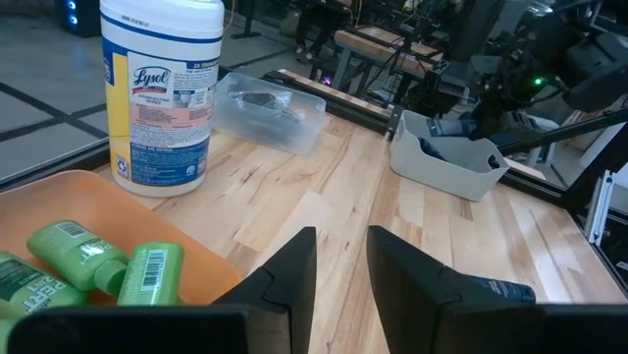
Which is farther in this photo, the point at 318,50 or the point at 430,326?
the point at 318,50

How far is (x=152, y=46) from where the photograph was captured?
0.27m

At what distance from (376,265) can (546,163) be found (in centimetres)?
253.5

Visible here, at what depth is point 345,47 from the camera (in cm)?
194.2

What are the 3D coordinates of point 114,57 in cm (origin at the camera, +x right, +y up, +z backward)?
(-17.8, 10.8, -27.7)

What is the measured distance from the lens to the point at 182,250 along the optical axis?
243 mm

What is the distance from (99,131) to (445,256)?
2.19 m

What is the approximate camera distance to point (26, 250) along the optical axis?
26.0 centimetres

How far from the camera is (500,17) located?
1.889 ft

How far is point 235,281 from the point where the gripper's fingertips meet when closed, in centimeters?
15.4

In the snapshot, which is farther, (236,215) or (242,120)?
(242,120)

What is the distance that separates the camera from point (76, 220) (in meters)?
0.28

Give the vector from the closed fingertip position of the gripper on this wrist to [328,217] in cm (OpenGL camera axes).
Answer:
(0.6, -3.1, -31.8)

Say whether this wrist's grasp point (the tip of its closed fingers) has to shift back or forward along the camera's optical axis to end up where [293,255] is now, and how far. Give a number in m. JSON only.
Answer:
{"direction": "back", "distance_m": 0.029}

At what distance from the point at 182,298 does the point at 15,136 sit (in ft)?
6.98

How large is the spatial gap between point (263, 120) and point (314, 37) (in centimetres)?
443.4

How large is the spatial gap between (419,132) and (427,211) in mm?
217

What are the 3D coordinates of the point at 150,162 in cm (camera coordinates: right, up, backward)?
(-17.6, 1.9, -33.6)

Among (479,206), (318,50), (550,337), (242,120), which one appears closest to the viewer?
(550,337)

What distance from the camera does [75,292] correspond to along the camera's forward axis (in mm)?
226

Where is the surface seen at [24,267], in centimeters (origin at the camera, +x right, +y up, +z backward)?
(-21.2, -6.3, -22.8)

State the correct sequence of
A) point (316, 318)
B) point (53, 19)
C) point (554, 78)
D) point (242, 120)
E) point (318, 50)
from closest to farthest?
point (316, 318)
point (554, 78)
point (242, 120)
point (53, 19)
point (318, 50)

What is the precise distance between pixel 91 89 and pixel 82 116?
1.425 ft

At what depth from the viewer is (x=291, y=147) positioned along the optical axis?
536 mm

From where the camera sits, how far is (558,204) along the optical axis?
677 mm

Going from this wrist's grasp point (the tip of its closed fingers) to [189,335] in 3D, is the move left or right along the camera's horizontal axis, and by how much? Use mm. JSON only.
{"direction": "left", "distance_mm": 24}
